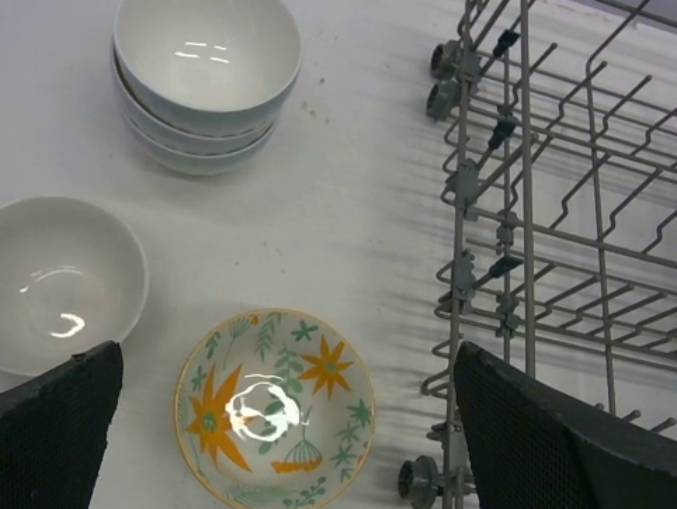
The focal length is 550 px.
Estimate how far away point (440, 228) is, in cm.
46.7
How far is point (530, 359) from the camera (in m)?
0.297
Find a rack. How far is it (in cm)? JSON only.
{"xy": [599, 193], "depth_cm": 50.3}
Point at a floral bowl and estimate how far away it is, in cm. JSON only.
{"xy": [273, 391], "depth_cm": 36.9}
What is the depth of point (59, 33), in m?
0.447
